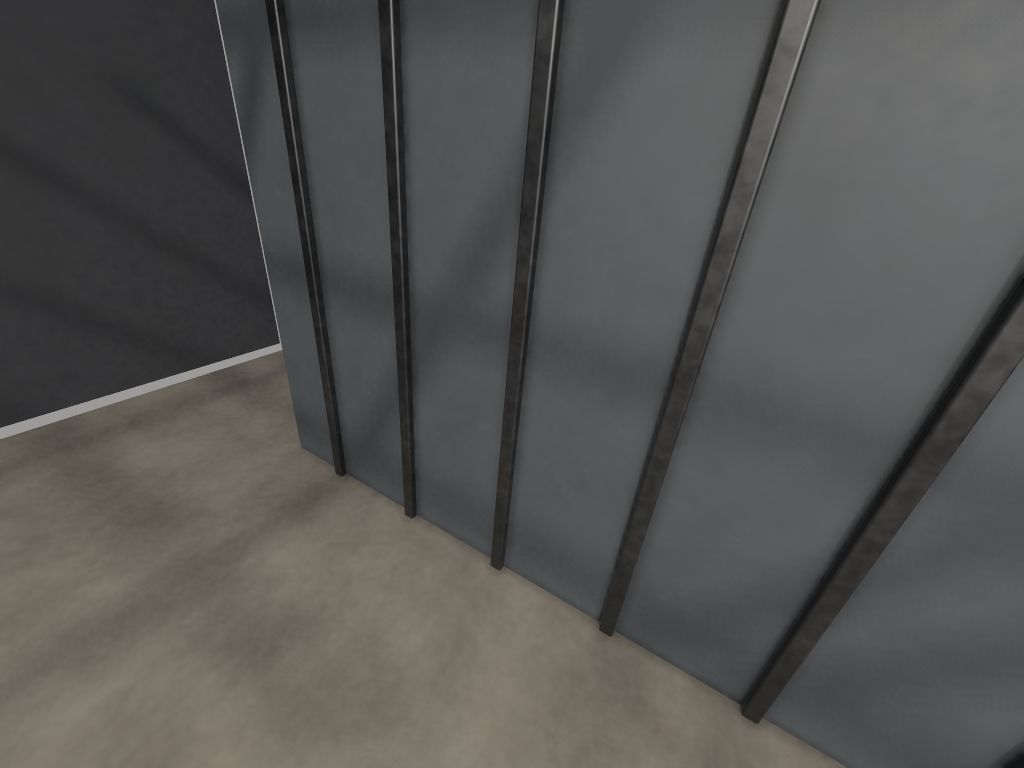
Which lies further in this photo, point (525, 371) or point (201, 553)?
point (201, 553)

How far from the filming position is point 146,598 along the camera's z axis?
5.614 feet

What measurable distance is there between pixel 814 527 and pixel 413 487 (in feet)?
5.398

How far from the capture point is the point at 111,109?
100.48 inches

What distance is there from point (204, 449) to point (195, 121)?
7.518 ft

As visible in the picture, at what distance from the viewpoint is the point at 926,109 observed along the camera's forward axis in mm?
786

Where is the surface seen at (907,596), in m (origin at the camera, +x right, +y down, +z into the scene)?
(1.056, 0.567, 1.112)

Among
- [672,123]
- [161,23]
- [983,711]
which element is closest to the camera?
[672,123]

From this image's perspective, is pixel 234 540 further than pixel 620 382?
Yes

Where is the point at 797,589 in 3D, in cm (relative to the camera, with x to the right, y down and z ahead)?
(86.7, 62.4, 126.6)

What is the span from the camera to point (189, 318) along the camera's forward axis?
3.257 m

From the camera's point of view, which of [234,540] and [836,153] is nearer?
[836,153]

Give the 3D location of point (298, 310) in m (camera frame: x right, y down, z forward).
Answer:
(-1.079, -0.371, 2.106)

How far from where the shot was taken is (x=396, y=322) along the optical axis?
170.3 cm

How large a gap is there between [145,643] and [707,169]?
2433 millimetres

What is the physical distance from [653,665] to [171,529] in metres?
2.274

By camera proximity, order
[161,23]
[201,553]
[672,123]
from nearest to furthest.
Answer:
1. [672,123]
2. [201,553]
3. [161,23]

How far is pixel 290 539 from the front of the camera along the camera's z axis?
202.3cm

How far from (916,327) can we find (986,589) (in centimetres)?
69.0

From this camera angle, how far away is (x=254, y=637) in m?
1.612

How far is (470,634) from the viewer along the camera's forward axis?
1691 mm

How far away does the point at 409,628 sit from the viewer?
5.551 feet

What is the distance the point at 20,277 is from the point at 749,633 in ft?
13.472
